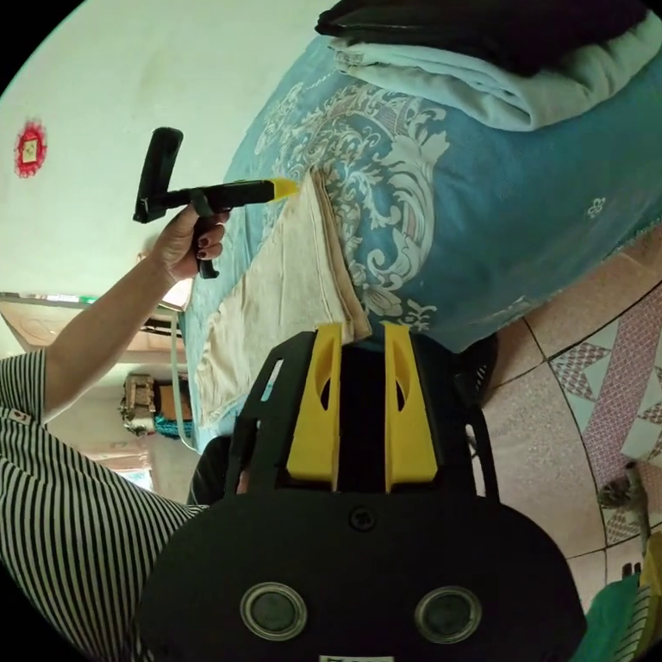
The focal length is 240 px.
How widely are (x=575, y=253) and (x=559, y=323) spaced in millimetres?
449

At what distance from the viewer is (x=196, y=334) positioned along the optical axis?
3.875 feet

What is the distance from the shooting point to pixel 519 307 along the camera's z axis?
262 mm

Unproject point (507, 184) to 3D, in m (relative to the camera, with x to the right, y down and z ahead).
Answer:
(0.122, -0.107, 0.125)

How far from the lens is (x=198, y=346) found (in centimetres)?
109.7

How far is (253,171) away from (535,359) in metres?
0.952

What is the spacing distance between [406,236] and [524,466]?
0.748m

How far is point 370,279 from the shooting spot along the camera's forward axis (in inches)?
8.63

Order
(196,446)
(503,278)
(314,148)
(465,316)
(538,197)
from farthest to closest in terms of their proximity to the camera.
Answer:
(196,446), (314,148), (465,316), (503,278), (538,197)

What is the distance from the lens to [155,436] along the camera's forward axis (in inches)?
115.63

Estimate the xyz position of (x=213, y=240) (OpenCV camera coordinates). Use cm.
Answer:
(-15.5, -11.7, 28.7)

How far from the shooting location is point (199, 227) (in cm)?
28.0

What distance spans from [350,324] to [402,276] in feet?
0.219

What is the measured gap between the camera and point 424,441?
2.53 inches

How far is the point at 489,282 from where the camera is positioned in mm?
187

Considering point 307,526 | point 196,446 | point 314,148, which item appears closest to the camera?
point 307,526

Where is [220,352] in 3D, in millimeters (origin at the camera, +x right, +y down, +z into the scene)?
(-315, 57, 654)

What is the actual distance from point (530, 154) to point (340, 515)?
22.0 cm

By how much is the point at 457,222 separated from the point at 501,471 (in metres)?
0.757

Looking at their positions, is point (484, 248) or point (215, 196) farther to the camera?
point (215, 196)

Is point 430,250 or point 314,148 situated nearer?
point 430,250

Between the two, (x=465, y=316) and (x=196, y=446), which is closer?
(x=465, y=316)

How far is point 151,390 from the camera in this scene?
2438 millimetres
